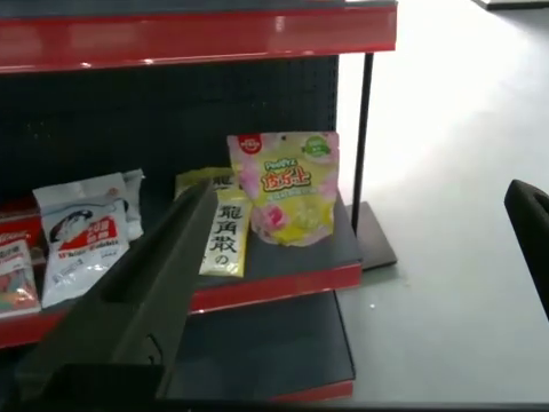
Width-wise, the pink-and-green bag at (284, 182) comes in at 16 cm.
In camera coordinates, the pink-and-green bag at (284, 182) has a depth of 61 cm.
